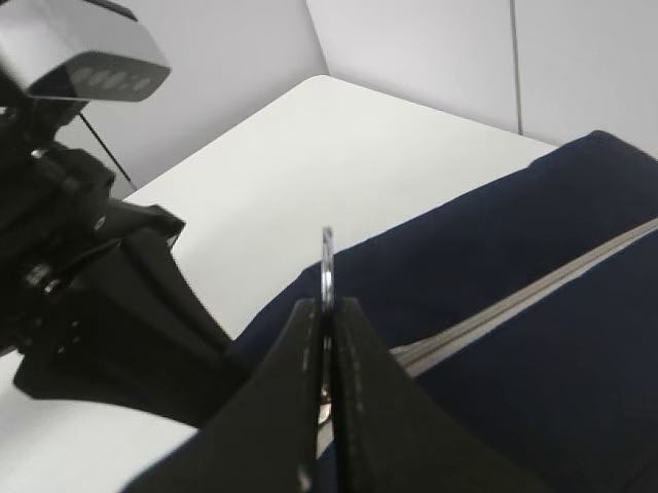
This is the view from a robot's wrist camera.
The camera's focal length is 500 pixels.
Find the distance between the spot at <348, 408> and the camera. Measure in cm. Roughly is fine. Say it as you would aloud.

eight centimetres

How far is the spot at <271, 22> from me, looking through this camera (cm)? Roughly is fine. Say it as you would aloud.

eighty-four centimetres

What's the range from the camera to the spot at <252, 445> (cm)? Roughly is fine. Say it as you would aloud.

seven centimetres

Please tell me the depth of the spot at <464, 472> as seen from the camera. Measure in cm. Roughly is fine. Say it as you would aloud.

six centimetres

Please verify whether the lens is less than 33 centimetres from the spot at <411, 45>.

no

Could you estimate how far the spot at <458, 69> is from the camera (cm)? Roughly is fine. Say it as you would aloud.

sixty-three centimetres

